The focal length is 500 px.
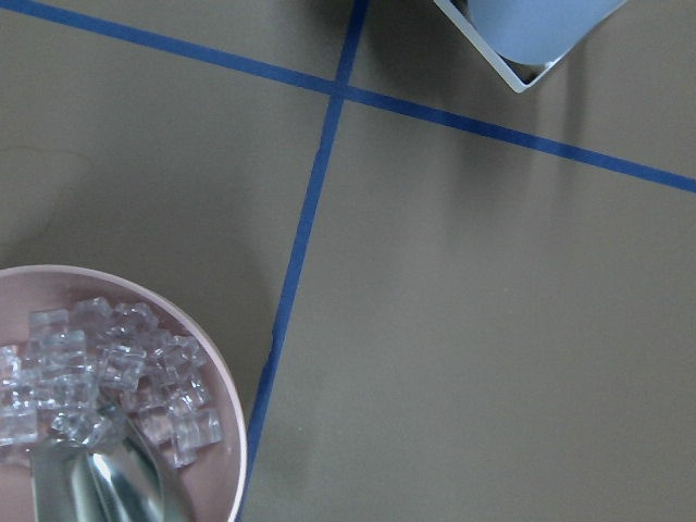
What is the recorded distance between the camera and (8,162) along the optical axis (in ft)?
1.13

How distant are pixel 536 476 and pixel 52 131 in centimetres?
43.1

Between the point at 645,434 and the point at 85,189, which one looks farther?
the point at 645,434

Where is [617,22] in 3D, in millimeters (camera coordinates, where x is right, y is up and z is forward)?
(201, 178, 376)

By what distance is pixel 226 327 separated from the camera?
35.9 cm

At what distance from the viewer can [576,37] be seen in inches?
11.30

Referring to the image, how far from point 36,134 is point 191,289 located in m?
0.15

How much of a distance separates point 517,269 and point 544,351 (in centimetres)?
6.6

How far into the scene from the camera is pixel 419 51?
364mm

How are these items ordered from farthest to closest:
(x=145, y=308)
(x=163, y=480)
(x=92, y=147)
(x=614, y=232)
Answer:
1. (x=614, y=232)
2. (x=92, y=147)
3. (x=145, y=308)
4. (x=163, y=480)

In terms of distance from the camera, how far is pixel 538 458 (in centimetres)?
38.1

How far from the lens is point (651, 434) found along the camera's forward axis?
15.29 inches

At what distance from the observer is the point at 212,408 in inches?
13.07

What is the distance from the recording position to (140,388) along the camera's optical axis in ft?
1.07

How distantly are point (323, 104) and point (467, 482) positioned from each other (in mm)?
298

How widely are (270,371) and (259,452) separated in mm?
60

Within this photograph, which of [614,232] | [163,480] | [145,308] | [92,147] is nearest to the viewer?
[163,480]

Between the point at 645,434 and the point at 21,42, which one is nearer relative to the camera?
the point at 21,42

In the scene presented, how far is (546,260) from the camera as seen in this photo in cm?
37.7

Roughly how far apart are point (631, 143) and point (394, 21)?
0.20 metres

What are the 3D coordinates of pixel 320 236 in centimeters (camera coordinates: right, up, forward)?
(-2.1, 1.7, 36.3)

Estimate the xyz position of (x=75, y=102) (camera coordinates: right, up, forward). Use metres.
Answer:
(-0.189, 0.108, 0.346)

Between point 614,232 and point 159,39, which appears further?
point 614,232
